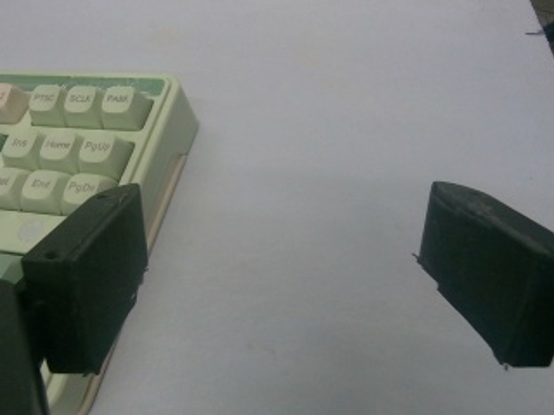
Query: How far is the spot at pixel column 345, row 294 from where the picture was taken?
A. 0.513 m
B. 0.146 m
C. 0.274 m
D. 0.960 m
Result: B.
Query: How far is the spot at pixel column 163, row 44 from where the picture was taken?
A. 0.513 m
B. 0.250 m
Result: B.
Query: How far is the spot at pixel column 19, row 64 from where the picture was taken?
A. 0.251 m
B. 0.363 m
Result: A.
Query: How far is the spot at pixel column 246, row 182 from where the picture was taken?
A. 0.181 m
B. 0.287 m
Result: A.
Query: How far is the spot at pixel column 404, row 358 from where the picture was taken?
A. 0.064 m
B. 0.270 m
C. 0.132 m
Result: C.
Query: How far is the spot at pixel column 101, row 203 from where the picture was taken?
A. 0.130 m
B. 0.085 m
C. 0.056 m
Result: B.
